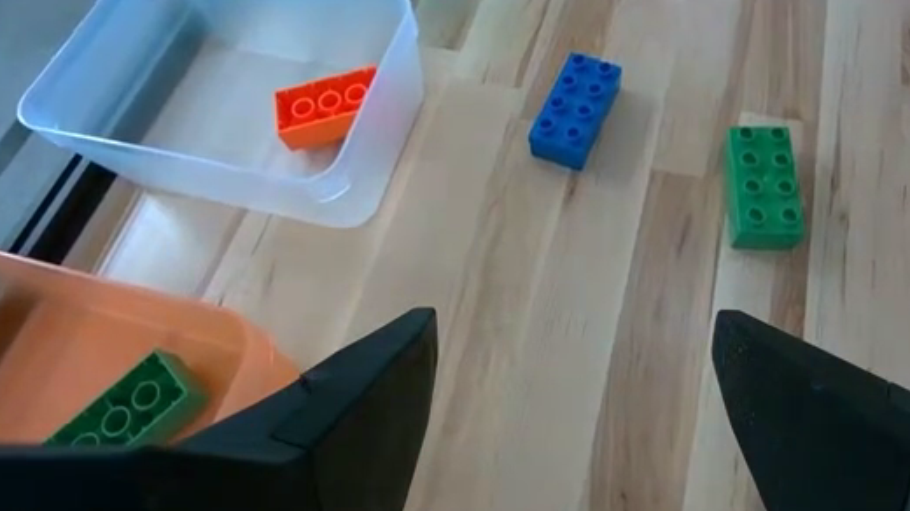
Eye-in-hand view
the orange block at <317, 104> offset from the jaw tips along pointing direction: 0.243m
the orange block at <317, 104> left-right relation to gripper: Left
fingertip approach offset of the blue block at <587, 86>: 0.230m
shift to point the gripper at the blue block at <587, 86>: Right by 0.018m, up by 0.028m
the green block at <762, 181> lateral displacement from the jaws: Right by 0.104m
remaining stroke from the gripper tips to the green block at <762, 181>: 0.182m
